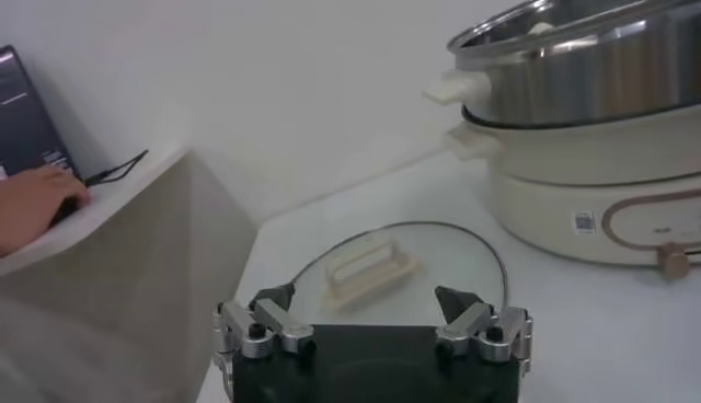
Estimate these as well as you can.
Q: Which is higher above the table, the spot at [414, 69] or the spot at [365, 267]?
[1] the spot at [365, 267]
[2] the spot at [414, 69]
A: [2]
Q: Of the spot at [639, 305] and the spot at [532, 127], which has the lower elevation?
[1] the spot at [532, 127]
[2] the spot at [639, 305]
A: [2]
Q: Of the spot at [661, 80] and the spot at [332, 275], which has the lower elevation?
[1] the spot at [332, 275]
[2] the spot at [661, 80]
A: [1]
